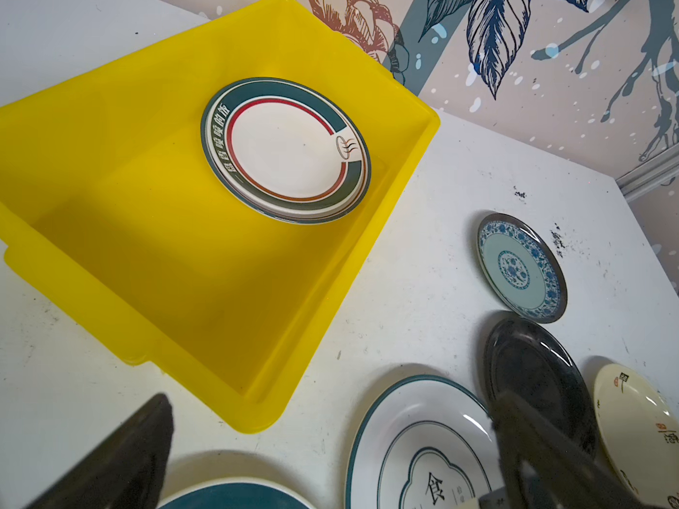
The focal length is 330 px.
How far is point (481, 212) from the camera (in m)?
0.499
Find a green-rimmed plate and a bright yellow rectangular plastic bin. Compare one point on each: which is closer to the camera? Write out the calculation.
Green-rimmed plate: pixel (286, 152), depth ≈ 38.4 cm
Bright yellow rectangular plastic bin: pixel (205, 287), depth ≈ 29.1 cm
Depths: 29.1 < 38.4
Closer: bright yellow rectangular plastic bin
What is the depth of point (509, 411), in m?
0.088
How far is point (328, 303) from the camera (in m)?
0.230
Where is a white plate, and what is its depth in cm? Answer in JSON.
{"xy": [426, 452], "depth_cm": 29.2}
